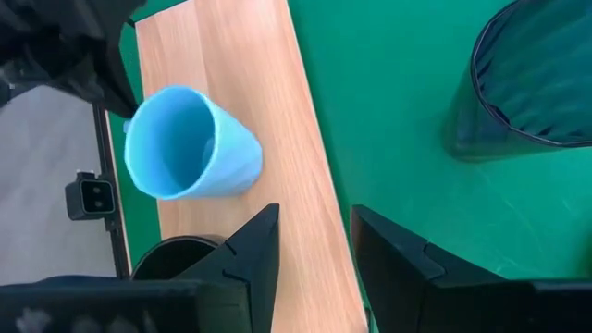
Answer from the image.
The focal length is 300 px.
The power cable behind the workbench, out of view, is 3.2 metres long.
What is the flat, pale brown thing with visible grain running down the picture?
It looks like a wooden board.

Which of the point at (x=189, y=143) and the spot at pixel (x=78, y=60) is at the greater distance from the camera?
The point at (x=189, y=143).

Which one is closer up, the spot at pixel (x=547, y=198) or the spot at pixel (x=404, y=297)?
The spot at pixel (x=404, y=297).

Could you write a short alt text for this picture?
A robot's gripper hovers above a green surface with a wooden board, while a light blue cup is tipped on its side nearby.

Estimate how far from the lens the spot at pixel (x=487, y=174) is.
30.1 cm.

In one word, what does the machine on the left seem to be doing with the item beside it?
Holding

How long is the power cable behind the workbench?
3.2 metres

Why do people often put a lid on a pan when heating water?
A lid traps heat and steam, so the water boils faster.

